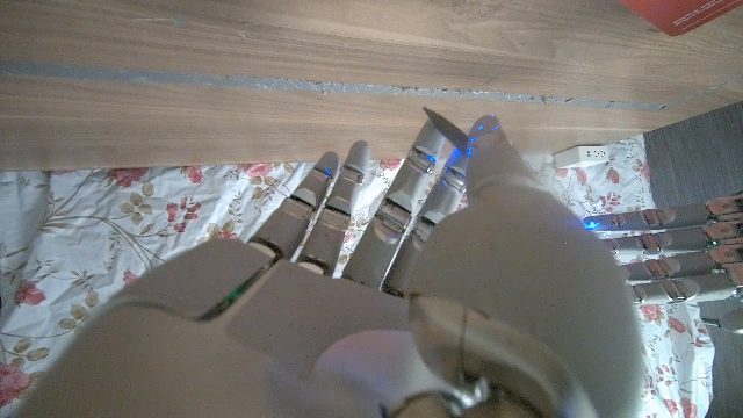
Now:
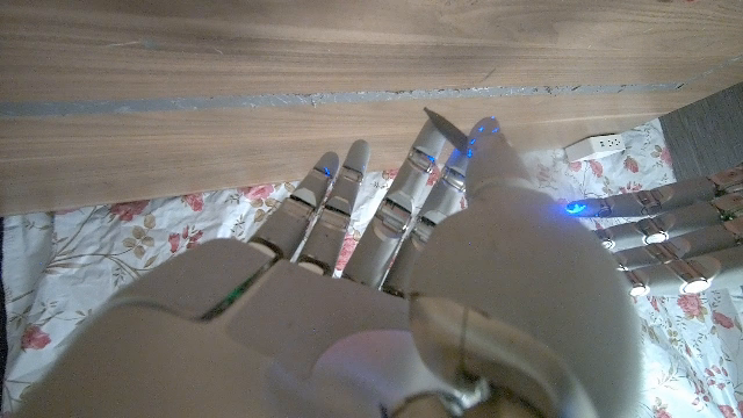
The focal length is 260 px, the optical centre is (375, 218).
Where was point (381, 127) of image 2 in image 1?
[384, 118]
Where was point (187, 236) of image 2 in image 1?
[185, 207]
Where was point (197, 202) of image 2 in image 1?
[197, 174]
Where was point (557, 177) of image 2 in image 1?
[545, 181]
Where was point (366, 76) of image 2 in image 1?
[376, 70]
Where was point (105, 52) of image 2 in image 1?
[133, 25]
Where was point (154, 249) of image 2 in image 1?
[152, 216]
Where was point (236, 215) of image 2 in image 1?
[234, 190]
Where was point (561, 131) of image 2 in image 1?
[552, 138]
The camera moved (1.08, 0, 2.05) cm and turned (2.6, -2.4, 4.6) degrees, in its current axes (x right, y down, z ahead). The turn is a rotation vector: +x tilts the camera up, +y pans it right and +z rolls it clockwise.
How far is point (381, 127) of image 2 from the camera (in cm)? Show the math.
Same point in image 1: (384, 118)
Lens distortion: small, but non-square pixels can throw off triangulation
Depth ~ 37.6 cm
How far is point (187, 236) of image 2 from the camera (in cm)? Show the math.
Same point in image 1: (185, 207)
Lens distortion: small
Corrected for the turn = (185, 207) rotated by (-2.6, 2.4, -4.6) degrees = (201, 233)
Shift in x = 201 - 187 = 14 px
Pixels from centre = 201 - 375 = -174 px
Depth = (focal length * move right - pixels from centre * move ahead) / shift = (260 * 1.08 - (-174) * 2.05) / 14 = (280.8 - (-356.7)) / 14 = 637.5 / 14 = 45.5 cm
